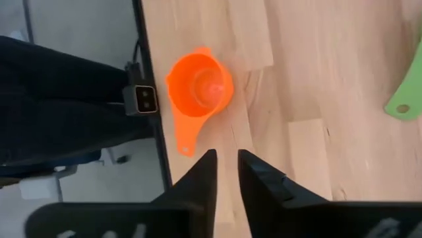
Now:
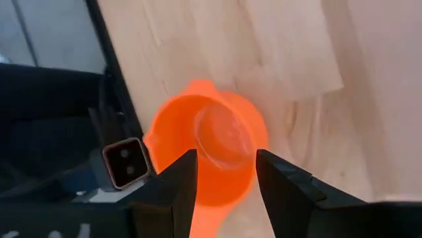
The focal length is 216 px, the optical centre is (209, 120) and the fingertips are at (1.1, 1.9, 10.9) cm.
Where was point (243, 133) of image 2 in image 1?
[220, 85]
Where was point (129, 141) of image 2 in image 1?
[148, 87]
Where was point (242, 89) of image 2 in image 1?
[224, 61]
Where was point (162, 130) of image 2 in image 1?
[177, 74]
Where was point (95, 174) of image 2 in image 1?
[124, 101]
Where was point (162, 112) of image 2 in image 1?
[178, 62]
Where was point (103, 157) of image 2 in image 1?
[132, 92]
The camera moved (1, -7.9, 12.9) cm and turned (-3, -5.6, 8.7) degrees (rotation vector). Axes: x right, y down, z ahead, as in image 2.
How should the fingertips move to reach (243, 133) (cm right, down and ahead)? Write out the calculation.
Match in image 1: (220, 85)
Lens distortion: small
With the camera's turn undone = (220, 85) rotated by (3, 5.6, -8.7) degrees = (235, 70)
Parallax in y = 70 - 133 = -63 px
Pixels from centre = 70 - 120 = -50 px
Depth = (focal length * move down - pixels from centre * move ahead) / parallax = (216 * (-7.9) - (-50) * 12.9) / (-63) = (-1706.4 - (-645)) / (-63) = -1061.4 / (-63) = 16.8 cm
Right of the camera = (x - centre x) * depth / focal length = (243 - 209) * 16.8 / 216 = 2.6 cm
Down from the camera = (y - centre y) * depth / focal length = (133 - 120) * 16.8 / 216 = 1.0 cm
Offset = (right, down, depth) - fingertips = (2.6, 1.0, 16.8) - (1.1, 1.9, 10.9) = (1.5, -0.9, 5.9) cm
Between the fingers? no
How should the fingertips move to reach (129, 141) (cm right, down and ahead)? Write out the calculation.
Match in image 1: (148, 87)
Lens distortion: small
With the camera's turn undone = (148, 87) rotated by (3, 5.6, -8.7) degrees = (165, 84)
Parallax in y = 84 - 141 = -57 px
Pixels from centre = 84 - 120 = -36 px
Depth = (focal length * move down - pixels from centre * move ahead) / parallax = (216 * (-7.9) - (-36) * 12.9) / (-57) = (-1706.4 - (-464.4)) / (-57) = -1242 / (-57) = 21.8 cm
Right of the camera = (x - centre x) * depth / focal length = (129 - 209) * 21.8 / 216 = -8.1 cm
Down from the camera = (y - centre y) * depth / focal length = (141 - 120) * 21.8 / 216 = 2.1 cm
Offset = (right, down, depth) - fingertips = (-8.1, 2.1, 21.8) - (1.1, 1.9, 10.9) = (-9.2, 0.2, 10.9) cm
Between the fingers? no
